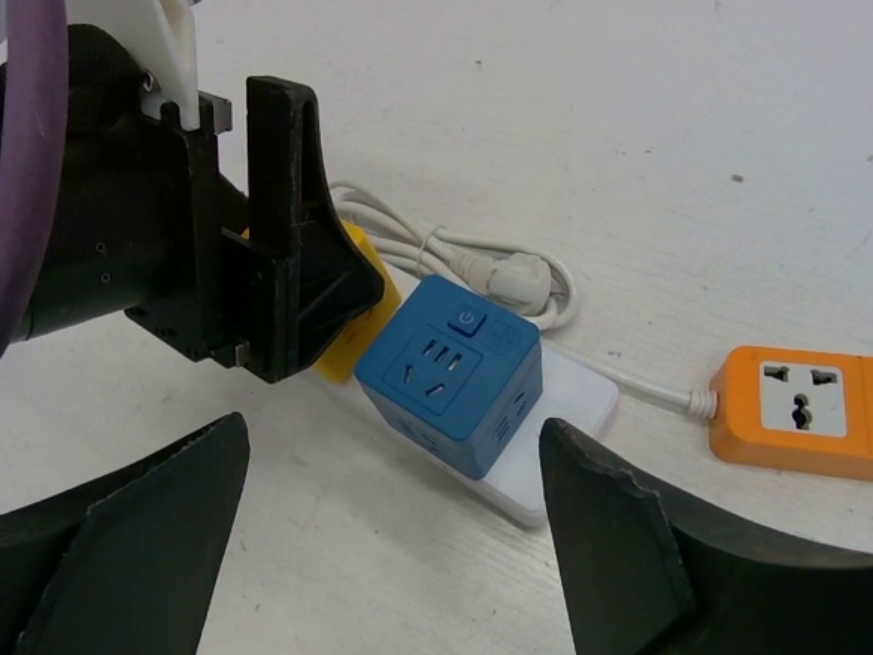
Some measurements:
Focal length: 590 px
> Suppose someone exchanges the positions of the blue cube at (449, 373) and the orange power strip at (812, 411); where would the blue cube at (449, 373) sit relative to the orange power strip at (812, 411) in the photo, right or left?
right
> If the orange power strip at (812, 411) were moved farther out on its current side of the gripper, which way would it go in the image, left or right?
right
